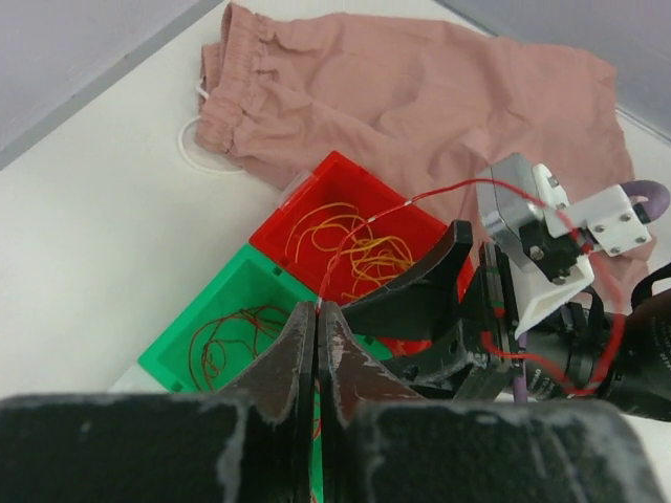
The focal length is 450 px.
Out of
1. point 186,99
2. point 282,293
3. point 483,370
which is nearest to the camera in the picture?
point 483,370

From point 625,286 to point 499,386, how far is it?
34.1cm

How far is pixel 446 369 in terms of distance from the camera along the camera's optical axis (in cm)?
21.7

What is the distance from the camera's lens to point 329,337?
0.352 feet

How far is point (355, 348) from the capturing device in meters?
0.102

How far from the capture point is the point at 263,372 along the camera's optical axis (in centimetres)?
8.7

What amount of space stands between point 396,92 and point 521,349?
1.259 ft

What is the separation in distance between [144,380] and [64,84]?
1.126 ft

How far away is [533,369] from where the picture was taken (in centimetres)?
23.8

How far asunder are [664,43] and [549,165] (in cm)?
23.4

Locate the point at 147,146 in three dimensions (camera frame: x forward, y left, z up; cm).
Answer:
(46.7, 19.7, 11.0)

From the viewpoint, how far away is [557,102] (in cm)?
56.3

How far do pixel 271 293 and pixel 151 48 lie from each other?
0.342 metres

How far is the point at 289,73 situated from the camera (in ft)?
1.604

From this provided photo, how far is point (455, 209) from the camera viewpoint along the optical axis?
1.538ft

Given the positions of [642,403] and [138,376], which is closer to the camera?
[642,403]

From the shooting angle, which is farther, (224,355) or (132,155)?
(132,155)

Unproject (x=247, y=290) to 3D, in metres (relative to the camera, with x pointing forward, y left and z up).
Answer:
(0.393, 0.076, -0.034)

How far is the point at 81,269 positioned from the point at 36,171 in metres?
0.118

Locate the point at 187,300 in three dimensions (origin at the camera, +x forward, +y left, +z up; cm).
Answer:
(41.2, 13.6, -4.5)

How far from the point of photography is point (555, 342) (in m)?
0.237

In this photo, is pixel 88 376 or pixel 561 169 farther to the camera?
pixel 561 169

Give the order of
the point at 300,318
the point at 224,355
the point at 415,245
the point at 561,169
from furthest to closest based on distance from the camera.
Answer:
the point at 561,169 > the point at 415,245 > the point at 224,355 > the point at 300,318
